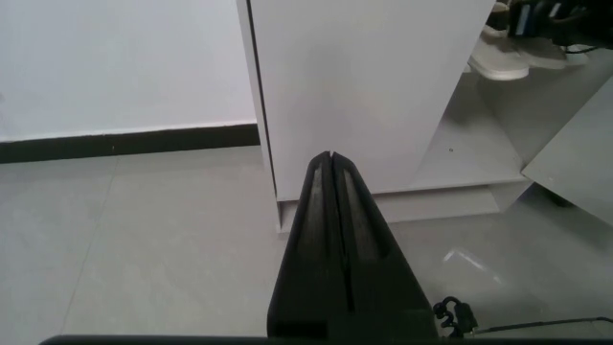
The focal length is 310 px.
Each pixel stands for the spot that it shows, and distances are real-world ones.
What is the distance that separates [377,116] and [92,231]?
0.593 m

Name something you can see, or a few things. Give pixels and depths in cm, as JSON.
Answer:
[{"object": "slippers", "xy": [504, 62], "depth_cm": 38.9}]

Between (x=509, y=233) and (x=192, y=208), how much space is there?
652 mm

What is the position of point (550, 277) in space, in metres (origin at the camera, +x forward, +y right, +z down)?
(0.581, 0.463, 0.189)

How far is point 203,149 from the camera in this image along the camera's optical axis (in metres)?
0.727

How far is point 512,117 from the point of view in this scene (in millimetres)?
565

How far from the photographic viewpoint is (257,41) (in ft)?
0.948

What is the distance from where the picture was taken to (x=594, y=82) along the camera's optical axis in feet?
1.326

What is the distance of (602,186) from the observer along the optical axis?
17.86 inches

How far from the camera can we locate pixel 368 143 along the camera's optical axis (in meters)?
0.424

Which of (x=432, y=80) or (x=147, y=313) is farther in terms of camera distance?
(x=147, y=313)

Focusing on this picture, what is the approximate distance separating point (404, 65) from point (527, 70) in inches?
6.96

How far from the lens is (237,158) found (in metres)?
0.723

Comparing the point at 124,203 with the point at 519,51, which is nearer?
the point at 519,51

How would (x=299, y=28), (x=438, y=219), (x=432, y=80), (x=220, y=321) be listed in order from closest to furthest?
(x=299, y=28), (x=432, y=80), (x=220, y=321), (x=438, y=219)

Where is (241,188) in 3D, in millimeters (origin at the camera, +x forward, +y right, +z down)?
(680, -134, 25)

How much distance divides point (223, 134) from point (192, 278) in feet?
1.013

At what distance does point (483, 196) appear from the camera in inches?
25.80
